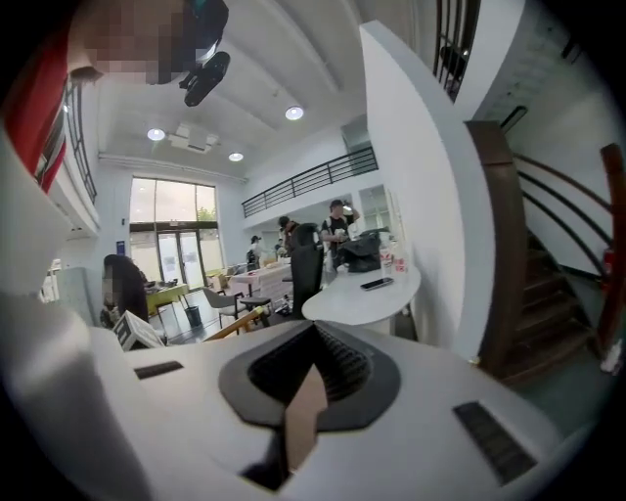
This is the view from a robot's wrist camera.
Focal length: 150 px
In this image, the depth of the spot at pixel (348, 115) is roughly 356 cm.
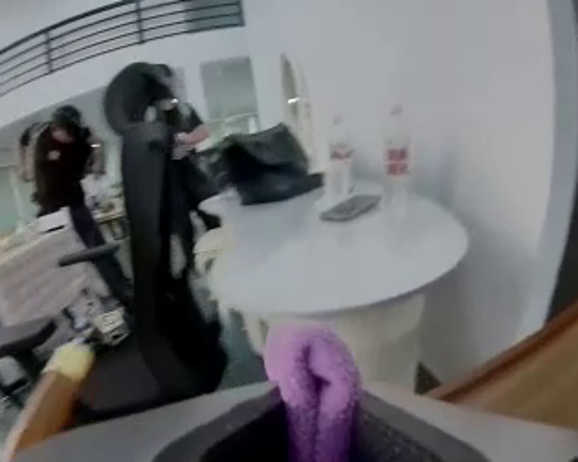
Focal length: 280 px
In this image, the depth of the spot at pixel (395, 0) is roughly 63 cm.
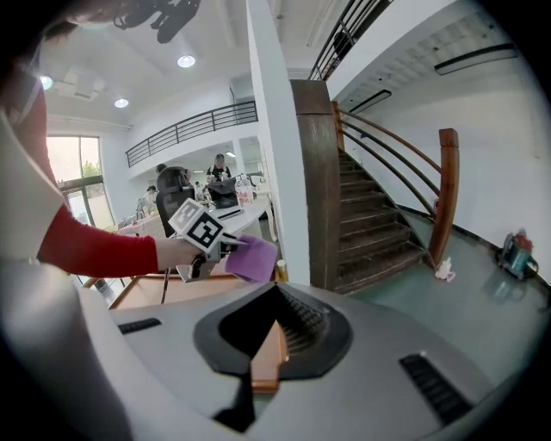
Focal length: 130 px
In this image, the depth of the spot at pixel (389, 219) is roughly 112 cm.
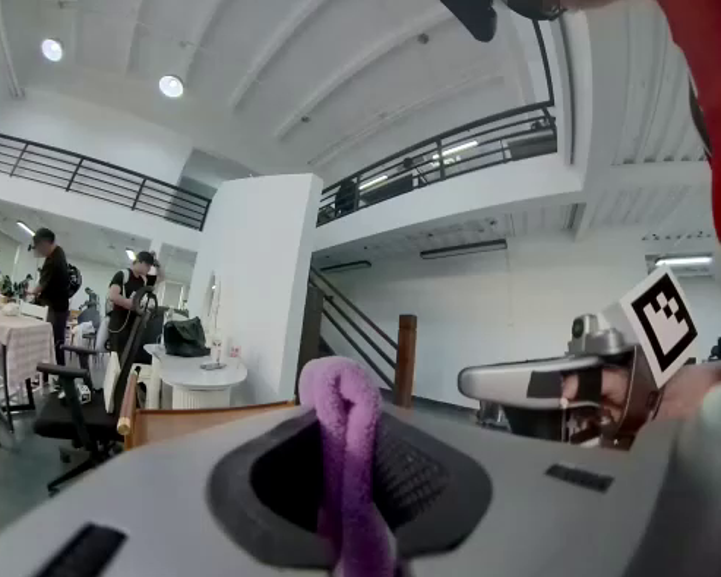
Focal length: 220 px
In this image, the depth of the spot at pixel (500, 169) is roughly 183 cm.
